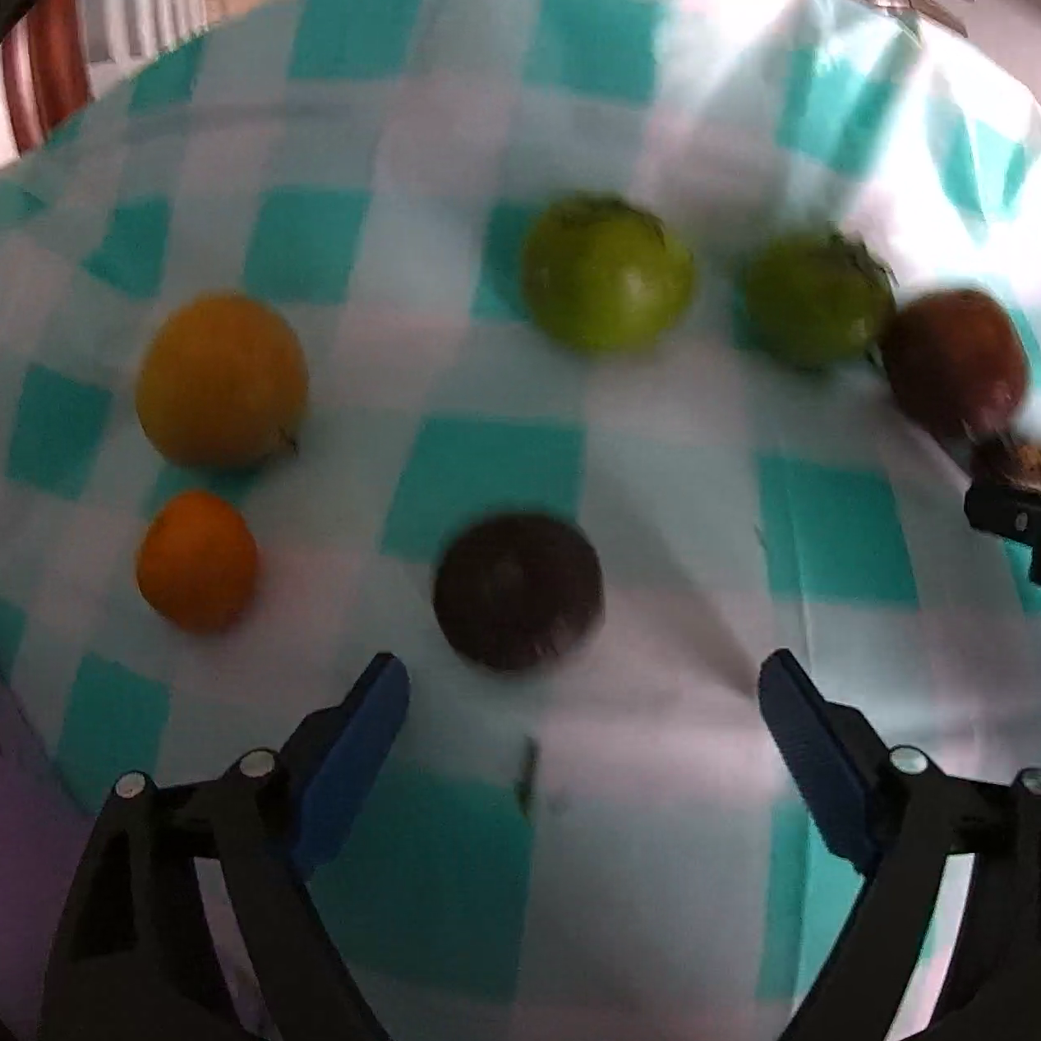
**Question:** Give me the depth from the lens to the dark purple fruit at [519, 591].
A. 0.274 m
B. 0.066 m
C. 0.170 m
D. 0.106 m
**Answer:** D.

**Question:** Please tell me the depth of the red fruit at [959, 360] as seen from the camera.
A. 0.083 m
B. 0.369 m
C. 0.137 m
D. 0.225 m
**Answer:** C.

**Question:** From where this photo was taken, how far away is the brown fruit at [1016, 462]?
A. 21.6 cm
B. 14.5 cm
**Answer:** B.

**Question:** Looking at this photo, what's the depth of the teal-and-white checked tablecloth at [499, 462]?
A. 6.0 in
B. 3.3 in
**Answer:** A.

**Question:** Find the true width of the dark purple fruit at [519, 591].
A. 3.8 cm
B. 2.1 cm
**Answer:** A.

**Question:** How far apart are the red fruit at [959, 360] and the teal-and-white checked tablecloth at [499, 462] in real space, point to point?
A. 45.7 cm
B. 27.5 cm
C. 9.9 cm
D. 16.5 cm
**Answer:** D.

